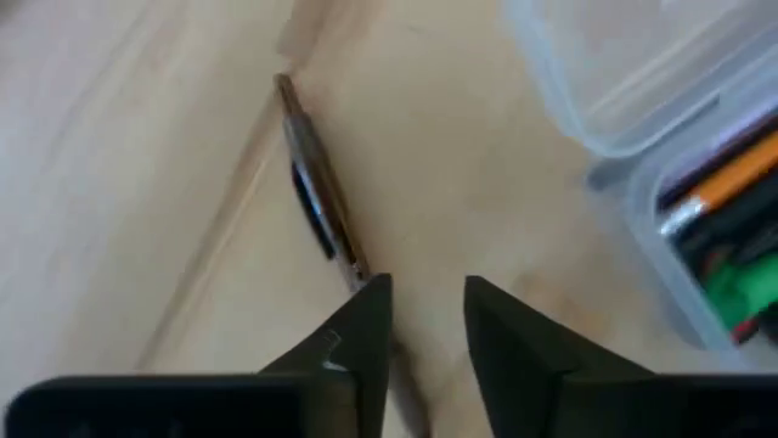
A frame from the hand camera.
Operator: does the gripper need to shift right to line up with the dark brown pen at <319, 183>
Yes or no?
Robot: No
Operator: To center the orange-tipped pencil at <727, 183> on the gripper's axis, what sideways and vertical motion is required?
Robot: To line the gripper up with the orange-tipped pencil at <727, 183> in its own frame, it should move 10.3 cm to the right and 2.3 cm up.
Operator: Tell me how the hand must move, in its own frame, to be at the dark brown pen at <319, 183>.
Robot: In gripper coordinates, the offset from the fingertips to the dark brown pen at <319, 183> is 3.5 cm to the left, 2.2 cm up and 3.4 cm forward.
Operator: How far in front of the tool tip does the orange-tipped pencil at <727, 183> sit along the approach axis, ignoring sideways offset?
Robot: 3.3 cm.
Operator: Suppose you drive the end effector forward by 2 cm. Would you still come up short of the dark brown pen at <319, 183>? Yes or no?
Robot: Yes
